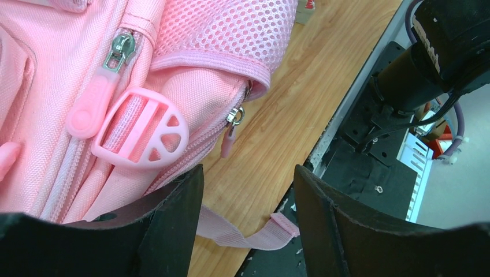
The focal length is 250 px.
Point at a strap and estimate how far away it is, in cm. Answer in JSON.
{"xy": [271, 239], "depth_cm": 21.0}
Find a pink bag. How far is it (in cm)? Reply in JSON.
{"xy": [132, 75], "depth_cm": 11.1}
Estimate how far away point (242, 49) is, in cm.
11.0
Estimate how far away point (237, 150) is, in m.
0.236
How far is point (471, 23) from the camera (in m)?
0.193
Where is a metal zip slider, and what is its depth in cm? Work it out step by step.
Pixel: (85, 116)
Edge pixels: (74, 136), (134, 39)
Size in pixels = √((134 - 74)² + (136 - 39)²) = 114 px
Actual size ≈ 4.9 cm
Distance from the camera = focal length × actual size / size in pixels = 250 × 4.9 / 114 = 10.7 cm
